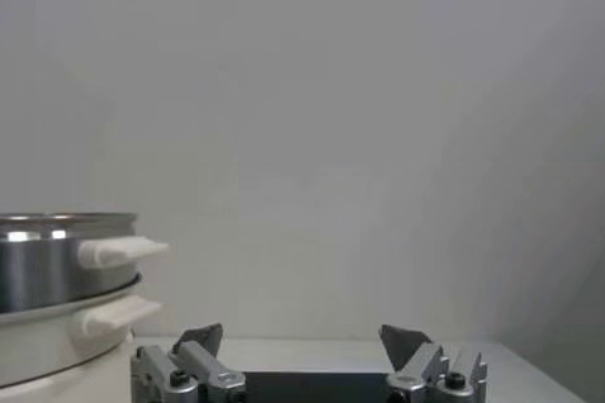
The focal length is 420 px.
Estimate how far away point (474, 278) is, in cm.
67.9
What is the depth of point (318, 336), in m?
0.702
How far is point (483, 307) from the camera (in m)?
0.684
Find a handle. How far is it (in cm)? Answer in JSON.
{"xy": [108, 252], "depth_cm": 34.9}
